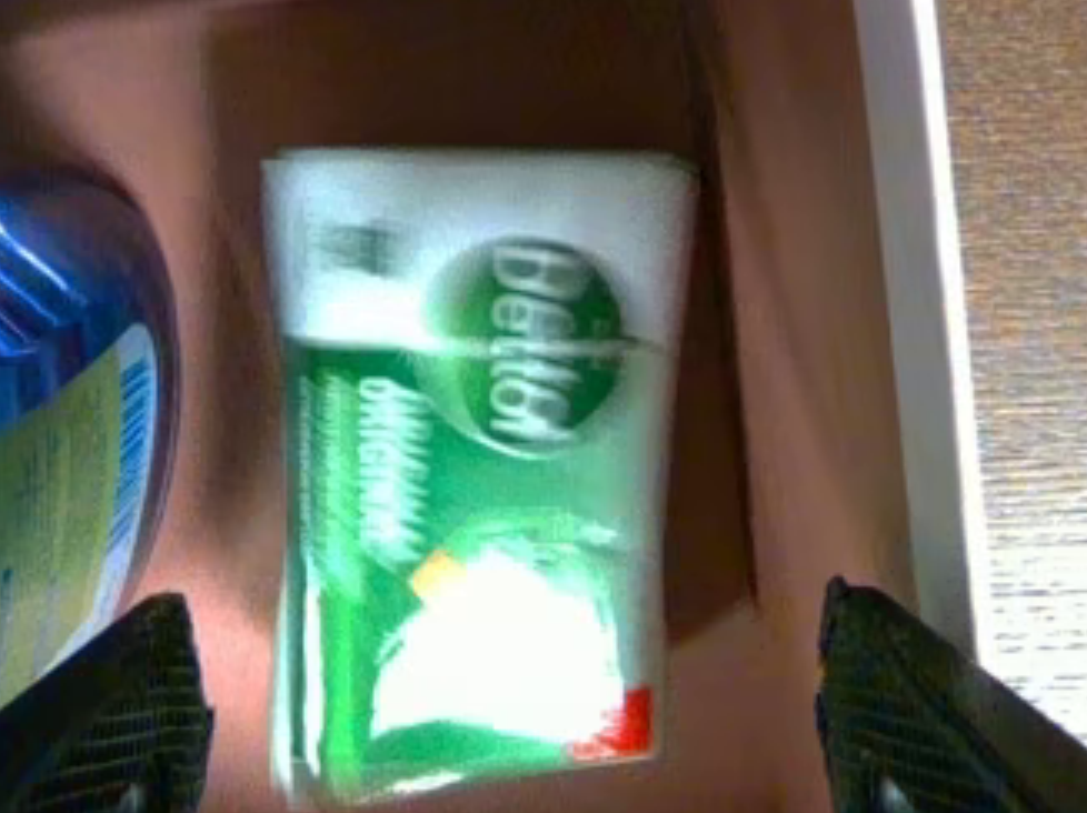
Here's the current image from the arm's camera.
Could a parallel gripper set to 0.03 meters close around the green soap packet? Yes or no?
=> no
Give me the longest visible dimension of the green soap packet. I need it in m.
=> 0.086 meters
